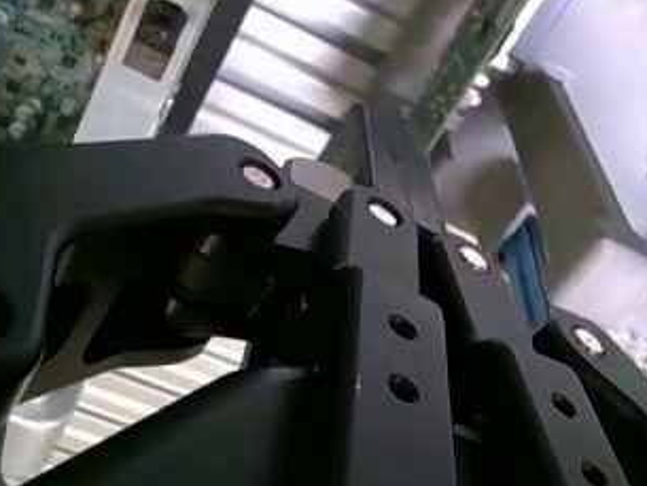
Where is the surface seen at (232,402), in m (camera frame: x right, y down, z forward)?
(-0.009, 0.015, 0.082)

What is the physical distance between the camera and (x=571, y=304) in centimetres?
26.7

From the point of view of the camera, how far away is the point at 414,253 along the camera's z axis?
0.113 m

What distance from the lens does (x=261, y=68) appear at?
0.376 metres

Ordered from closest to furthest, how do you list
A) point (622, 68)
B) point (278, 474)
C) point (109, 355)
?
1. point (278, 474)
2. point (109, 355)
3. point (622, 68)

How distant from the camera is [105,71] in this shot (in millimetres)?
197

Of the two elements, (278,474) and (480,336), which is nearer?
(278,474)

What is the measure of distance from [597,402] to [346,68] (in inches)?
11.17

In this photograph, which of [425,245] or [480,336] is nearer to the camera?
[480,336]

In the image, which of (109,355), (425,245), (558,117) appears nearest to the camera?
(109,355)

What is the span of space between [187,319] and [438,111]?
8.60 inches

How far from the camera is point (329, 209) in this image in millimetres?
124

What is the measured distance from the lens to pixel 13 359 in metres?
0.069

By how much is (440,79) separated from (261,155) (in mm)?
218

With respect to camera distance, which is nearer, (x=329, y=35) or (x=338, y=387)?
(x=338, y=387)

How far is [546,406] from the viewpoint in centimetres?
9.1

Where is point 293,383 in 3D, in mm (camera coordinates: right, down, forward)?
(-3, 14, 89)

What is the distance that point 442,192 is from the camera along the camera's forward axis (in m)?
0.404

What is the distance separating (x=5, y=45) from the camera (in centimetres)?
34.9

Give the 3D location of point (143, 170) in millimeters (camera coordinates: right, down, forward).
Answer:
(-21, -9, 100)

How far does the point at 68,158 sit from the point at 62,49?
10.91 inches

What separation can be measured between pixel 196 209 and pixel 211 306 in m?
0.015

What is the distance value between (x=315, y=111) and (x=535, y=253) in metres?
0.119
